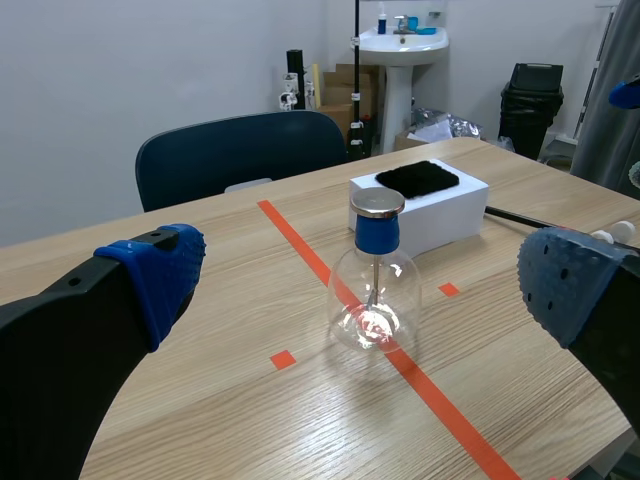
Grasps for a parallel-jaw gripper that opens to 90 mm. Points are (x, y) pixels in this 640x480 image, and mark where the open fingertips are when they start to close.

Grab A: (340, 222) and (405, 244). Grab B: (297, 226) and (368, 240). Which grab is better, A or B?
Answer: A

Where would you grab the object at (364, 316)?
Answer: [[334, 245], [415, 218]]

